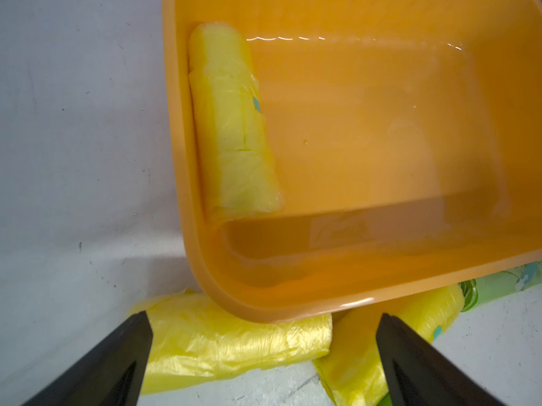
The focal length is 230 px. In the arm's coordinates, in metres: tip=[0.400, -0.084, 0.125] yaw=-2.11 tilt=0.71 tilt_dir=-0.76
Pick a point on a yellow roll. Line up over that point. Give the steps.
Yellow roll: pixel (234, 337)
Going straight down, the gripper lands at: (262, 310)
Offset right in the image ~ -0.015 m
Offset up in the image ~ -0.020 m
Image right, in the arm's axes = (cos(yaw), sin(yaw)) = (cos(-2.11), sin(-2.11)) = (-0.513, -0.858)
Image up, in the arm's axes = (-sin(yaw), cos(yaw)) = (0.858, -0.513)
Move = offset right * image right + offset up * image up = -0.015 * (-0.513, -0.858) + (-0.020) * (0.858, -0.513) = (-0.009, 0.023) m
New position = tip + move = (0.400, -0.084) + (-0.009, 0.023) = (0.391, -0.061) m
Length of the move = sqrt((-0.009)**2 + 0.023**2) = 0.025 m
Lined up before the move (within 0.02 m)? 0.025 >= 0.02, so no
